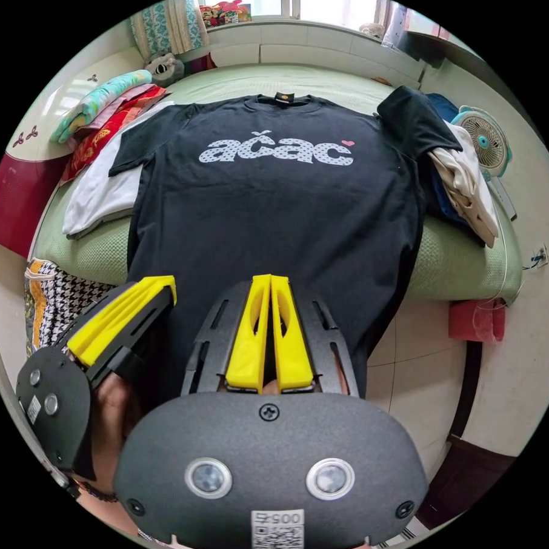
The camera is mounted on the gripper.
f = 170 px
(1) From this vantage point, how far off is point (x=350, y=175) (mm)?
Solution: Roughly 271 mm from the viewpoint.
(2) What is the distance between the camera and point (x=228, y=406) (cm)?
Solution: About 4.3 cm.
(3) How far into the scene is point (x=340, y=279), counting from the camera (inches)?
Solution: 8.4 in or so.
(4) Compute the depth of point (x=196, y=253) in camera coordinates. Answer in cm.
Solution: It's 24.2 cm away.
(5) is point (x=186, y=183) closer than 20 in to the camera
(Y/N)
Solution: Y
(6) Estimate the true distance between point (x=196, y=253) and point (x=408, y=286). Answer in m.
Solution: It comes to 0.364 m.
